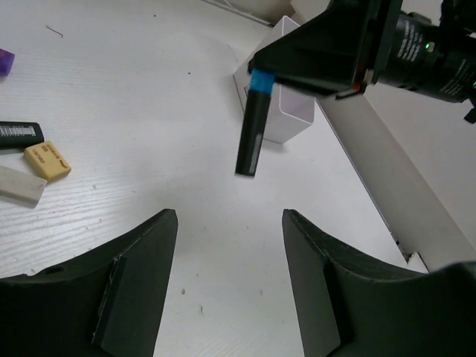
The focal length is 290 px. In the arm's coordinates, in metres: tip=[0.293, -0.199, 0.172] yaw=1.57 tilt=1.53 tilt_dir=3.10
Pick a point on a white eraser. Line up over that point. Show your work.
White eraser: pixel (20, 186)
Where the gripper would land: (117, 288)
Error right in the image ≈ -0.098 m
Error up in the image ≈ 0.060 m
Image right, in the arm's axes = (cos(yaw), sin(yaw)) = (cos(1.57), sin(1.57)) = (0.001, 1.000)
Image up, in the arm's axes = (-sin(yaw), cos(yaw)) = (-1.000, 0.001)
Move = error right × image right + error up × image up = -0.098 × (0.001, 1.000) + 0.060 × (-1.000, 0.001) = (-0.060, -0.098) m
Target = tip + move = (0.293, -0.199) + (-0.060, -0.098) = (0.233, -0.297) m
Distance to move = √((-0.060)² + (-0.098)²) = 0.115 m
Lined up before the move (within 0.02 m)? 0.115 ≥ 0.02, so no
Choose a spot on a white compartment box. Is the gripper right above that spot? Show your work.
White compartment box: pixel (291, 108)
Where the gripper would land: (117, 288)
Error right in the image ≈ 0.208 m
Error up in the image ≈ 0.334 m
Image right, in the arm's axes = (cos(yaw), sin(yaw)) = (cos(1.57), sin(1.57)) = (0.001, 1.000)
Image up, in the arm's axes = (-sin(yaw), cos(yaw)) = (-1.000, 0.001)
Move = error right × image right + error up × image up = 0.208 × (0.001, 1.000) + 0.334 × (-1.000, 0.001) = (-0.334, 0.208) m
Target = tip + move = (0.293, -0.199) + (-0.334, 0.208) = (-0.041, 0.009) m
Distance to move = √((-0.334)² + 0.208²) = 0.393 m
Lined up (within 0.02 m)? 0.393 ≥ 0.02, so no
